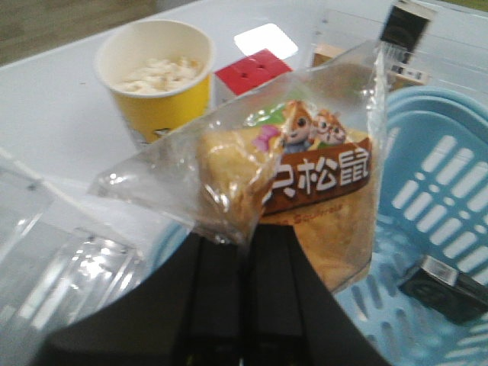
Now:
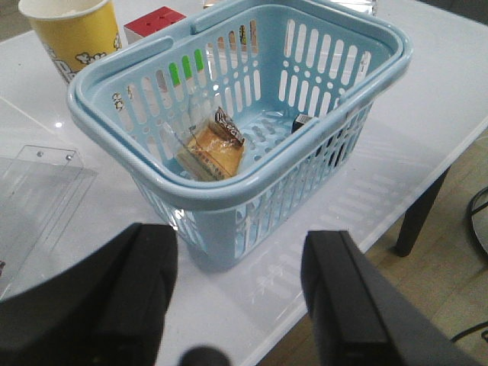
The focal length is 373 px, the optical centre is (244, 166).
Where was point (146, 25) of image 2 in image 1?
[242, 77]
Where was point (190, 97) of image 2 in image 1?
hidden
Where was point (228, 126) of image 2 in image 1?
hidden
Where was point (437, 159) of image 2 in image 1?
out of view
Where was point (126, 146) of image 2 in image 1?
out of view
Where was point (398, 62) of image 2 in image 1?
out of view
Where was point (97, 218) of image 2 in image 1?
hidden
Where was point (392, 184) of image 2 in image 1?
out of view
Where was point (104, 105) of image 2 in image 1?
hidden
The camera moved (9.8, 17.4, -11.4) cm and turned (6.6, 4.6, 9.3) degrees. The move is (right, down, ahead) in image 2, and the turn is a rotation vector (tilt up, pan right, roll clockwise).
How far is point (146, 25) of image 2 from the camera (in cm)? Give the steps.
Match in image 1: (242, 77)
Lens distortion: small
Without the rotation = (242, 77) rotated by (-6.6, -4.6, -9.3) degrees = (202, 125)
Shift in y = 125 − 25 = 100 px
Pixels from centre = 125 − 166 = -41 px
Depth = (focal length × move down − pixels from centre × move ahead) ÷ shift = (373 × 17.4 − (-41) × (-11.4)) ÷ 100 = (6490.2 − 467.4) ÷ 100 = 6022.8 ÷ 100 = 60.2 cm
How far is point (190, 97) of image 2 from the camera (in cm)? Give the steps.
Match in image 1: hidden, so can't triangulate
Estimated depth ≈ 48.1 cm
